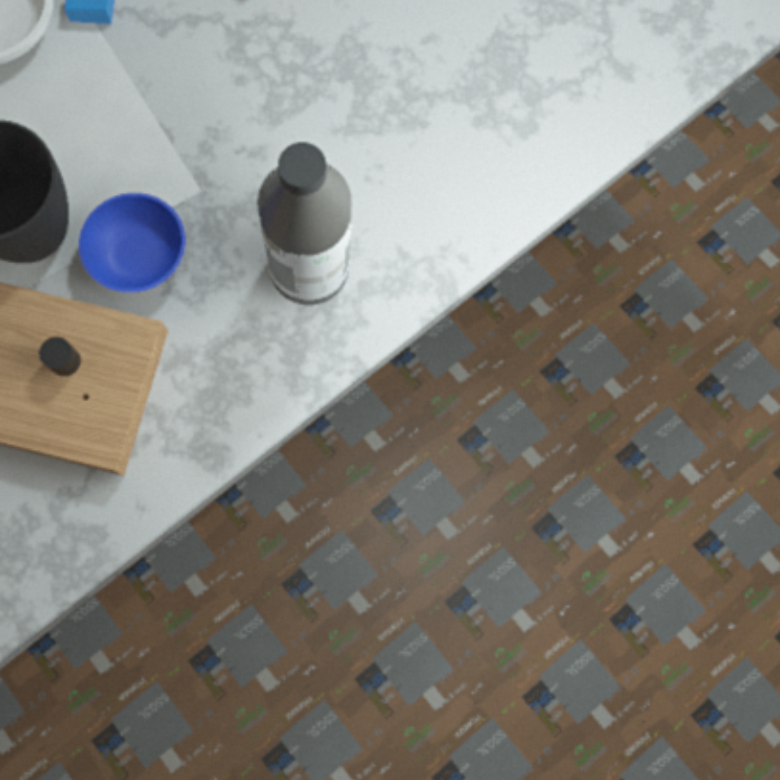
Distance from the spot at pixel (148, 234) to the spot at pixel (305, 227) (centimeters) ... 19.7 cm
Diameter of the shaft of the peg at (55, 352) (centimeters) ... 2.4 cm
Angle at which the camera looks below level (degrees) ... 77 deg
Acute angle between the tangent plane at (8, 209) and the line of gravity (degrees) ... 90 deg
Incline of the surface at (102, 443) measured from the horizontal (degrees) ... 0 deg
